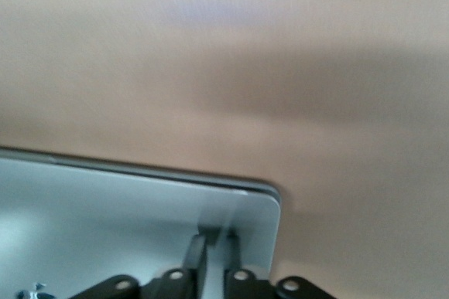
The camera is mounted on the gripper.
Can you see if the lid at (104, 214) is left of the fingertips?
yes

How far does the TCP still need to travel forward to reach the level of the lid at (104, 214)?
0.8 centimeters

